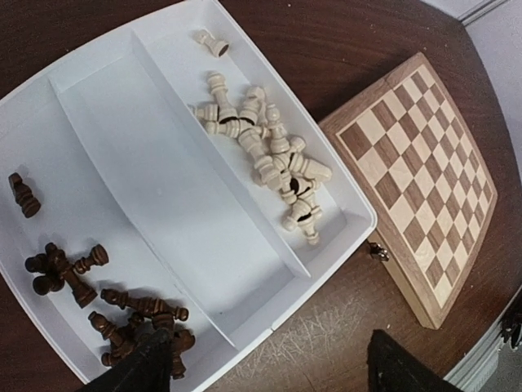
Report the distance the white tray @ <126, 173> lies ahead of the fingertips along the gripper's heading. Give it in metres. 0.126 m.
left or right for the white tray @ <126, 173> Left.
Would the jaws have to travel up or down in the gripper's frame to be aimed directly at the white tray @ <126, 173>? Up.
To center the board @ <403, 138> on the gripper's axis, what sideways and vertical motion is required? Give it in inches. 6.0 in right, 1.5 in up.
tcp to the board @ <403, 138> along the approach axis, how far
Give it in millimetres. 230 mm.
